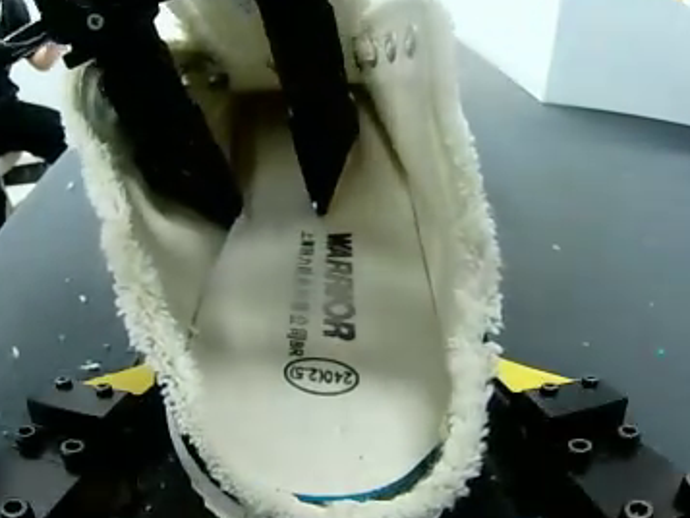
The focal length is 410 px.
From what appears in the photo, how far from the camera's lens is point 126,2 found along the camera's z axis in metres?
0.074

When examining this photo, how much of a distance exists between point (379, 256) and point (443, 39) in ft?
0.224

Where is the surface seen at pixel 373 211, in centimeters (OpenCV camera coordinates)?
(1.0, -1.6, 14.0)

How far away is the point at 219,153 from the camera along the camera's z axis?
13.1 centimetres

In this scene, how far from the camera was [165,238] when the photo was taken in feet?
0.373

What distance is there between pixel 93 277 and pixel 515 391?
0.160 meters

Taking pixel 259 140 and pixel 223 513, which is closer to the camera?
pixel 223 513

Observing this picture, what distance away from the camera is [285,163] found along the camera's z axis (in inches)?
6.19

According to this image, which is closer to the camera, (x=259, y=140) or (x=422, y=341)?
(x=422, y=341)

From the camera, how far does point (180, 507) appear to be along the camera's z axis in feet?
0.293

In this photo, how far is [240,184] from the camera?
0.494 ft

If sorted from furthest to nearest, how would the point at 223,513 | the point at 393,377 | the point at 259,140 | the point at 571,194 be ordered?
the point at 571,194 → the point at 259,140 → the point at 393,377 → the point at 223,513

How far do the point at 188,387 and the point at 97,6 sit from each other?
9.2 cm

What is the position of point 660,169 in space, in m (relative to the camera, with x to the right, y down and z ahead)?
(0.253, -0.063, 0.249)

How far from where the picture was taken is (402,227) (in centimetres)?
13.5

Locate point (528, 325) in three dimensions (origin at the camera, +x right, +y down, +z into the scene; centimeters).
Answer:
(6.9, 2.6, 14.2)

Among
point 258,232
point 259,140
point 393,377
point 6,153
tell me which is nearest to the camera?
point 393,377

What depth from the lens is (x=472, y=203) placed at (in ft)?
0.283

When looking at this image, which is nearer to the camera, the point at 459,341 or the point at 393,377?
the point at 459,341

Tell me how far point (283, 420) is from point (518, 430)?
0.052 metres

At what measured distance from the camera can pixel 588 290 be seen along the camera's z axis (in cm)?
15.5

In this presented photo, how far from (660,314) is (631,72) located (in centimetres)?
30.2

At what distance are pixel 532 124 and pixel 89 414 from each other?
12.94 inches
